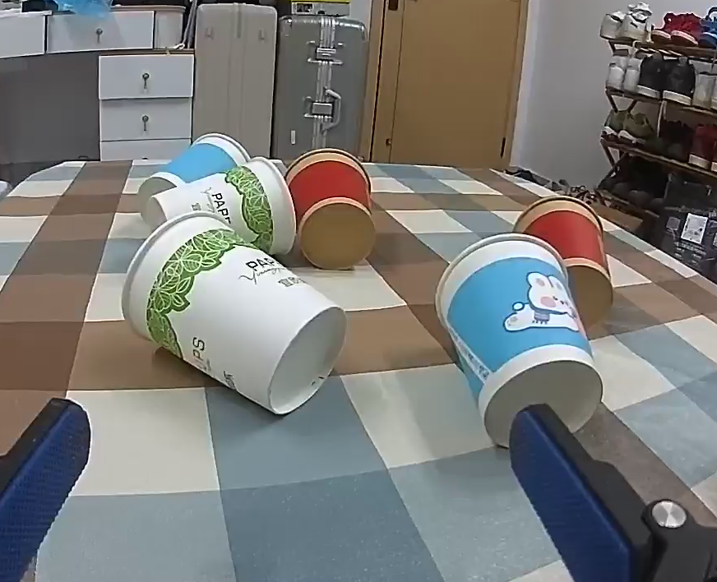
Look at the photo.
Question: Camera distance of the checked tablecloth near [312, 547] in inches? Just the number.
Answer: 6.9

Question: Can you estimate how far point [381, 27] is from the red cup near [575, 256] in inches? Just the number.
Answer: 101.0

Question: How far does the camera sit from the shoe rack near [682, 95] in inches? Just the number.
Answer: 66.0

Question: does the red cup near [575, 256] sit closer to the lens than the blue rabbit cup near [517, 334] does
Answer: no

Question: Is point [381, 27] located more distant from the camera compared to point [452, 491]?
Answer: yes

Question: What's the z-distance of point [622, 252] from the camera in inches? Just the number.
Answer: 21.4

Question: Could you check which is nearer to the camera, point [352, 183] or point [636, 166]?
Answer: point [352, 183]

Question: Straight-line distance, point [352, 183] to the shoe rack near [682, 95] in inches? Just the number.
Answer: 78.2

